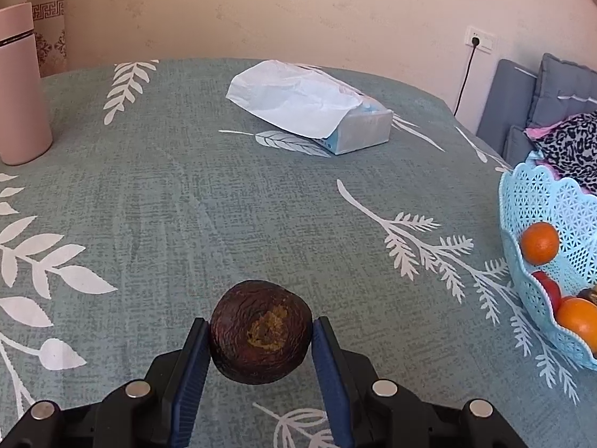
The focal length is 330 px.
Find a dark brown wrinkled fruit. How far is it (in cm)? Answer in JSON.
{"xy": [259, 322], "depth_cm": 11.4}
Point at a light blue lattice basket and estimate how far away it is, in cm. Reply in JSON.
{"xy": [529, 187], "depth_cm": 23.2}
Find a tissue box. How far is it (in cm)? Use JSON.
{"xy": [366, 125], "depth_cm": 30.2}
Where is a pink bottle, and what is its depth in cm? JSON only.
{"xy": [16, 38], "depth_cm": 18.7}
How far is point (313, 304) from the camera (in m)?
0.185
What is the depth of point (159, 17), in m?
0.786
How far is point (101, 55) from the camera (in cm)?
81.9
